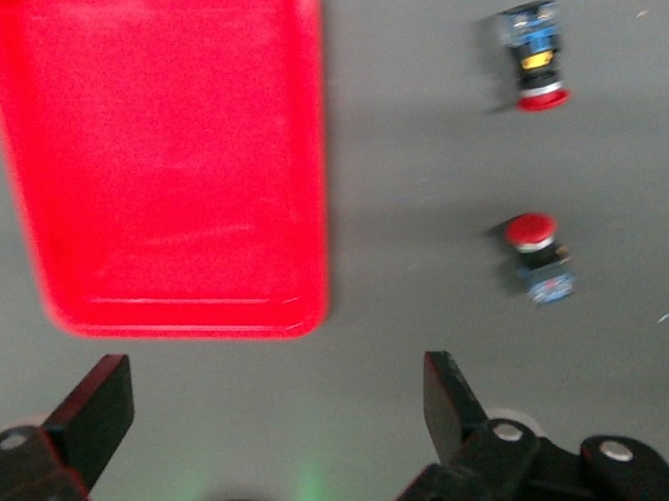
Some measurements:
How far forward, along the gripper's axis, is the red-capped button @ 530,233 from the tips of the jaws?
26.9 cm
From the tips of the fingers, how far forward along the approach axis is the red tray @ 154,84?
26.2 cm
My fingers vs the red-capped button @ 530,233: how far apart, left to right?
19.9 cm right
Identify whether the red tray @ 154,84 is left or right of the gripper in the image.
left
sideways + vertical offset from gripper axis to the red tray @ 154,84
12.0 cm left, 13.3 cm up
